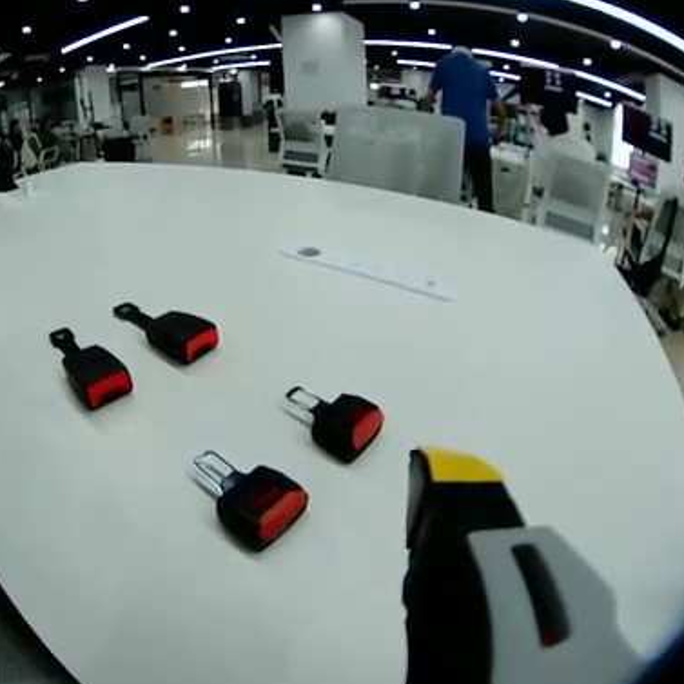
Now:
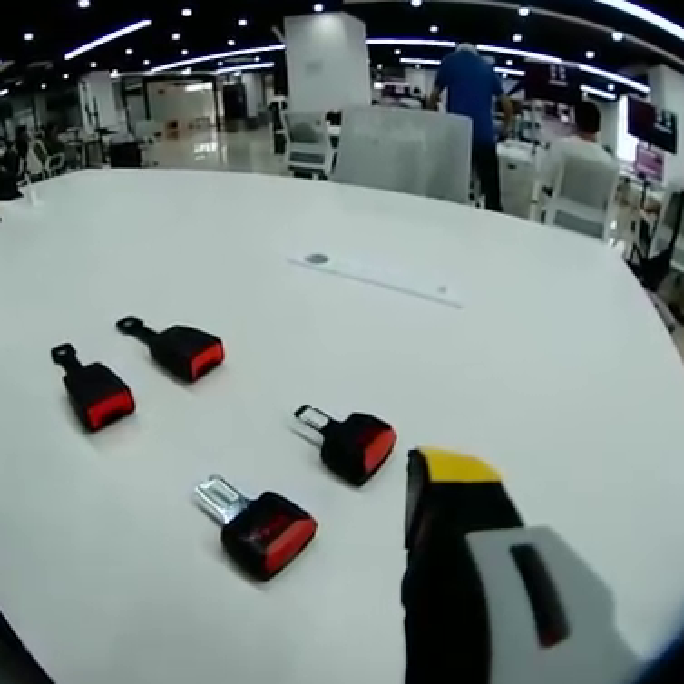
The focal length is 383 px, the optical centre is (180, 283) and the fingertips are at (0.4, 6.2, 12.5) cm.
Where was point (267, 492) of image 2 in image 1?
[260, 466]
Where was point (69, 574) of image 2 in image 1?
[69, 547]
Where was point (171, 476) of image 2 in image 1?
[168, 452]
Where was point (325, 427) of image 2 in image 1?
[315, 407]
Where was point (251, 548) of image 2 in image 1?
[244, 518]
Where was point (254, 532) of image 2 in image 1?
[248, 503]
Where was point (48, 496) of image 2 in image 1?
[47, 472]
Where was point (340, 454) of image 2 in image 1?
[329, 433]
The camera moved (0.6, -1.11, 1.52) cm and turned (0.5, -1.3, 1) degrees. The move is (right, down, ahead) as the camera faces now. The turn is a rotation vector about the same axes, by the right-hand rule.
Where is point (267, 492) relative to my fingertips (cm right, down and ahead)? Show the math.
Match in image 1: (260, 466)
Lens distortion: too large to triangulate
Depth by eye: about 22.5 cm
Right of the camera: about 5.8 cm
Down from the camera: about 14.0 cm
Offset = (right, down, depth) - fingertips = (5.8, 14.0, 22.5) - (0.4, 6.2, 12.5) = (5.4, 7.8, 10.0) cm
Between the fingers? no
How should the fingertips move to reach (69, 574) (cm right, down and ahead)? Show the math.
Match in image 1: (69, 547)
Lens distortion: too large to triangulate
Depth by eye: about 19.6 cm
Right of the camera: about -7.5 cm
Down from the camera: about 19.7 cm
Offset = (right, down, depth) - fingertips = (-7.5, 19.7, 19.6) - (0.4, 6.2, 12.5) = (-7.9, 13.5, 7.1) cm
Between the fingers? no
